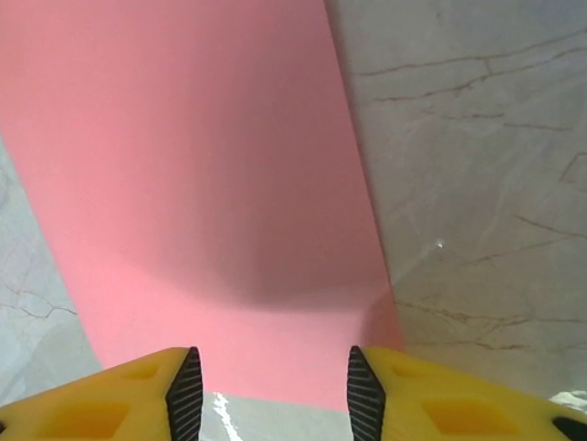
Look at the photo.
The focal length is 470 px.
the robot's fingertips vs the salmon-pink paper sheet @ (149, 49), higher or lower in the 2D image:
lower
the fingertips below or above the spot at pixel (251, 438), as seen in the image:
above
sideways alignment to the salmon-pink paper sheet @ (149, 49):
2.4 cm left
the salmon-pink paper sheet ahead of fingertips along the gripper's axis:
2.4 cm
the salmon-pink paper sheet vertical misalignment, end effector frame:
5.8 cm up
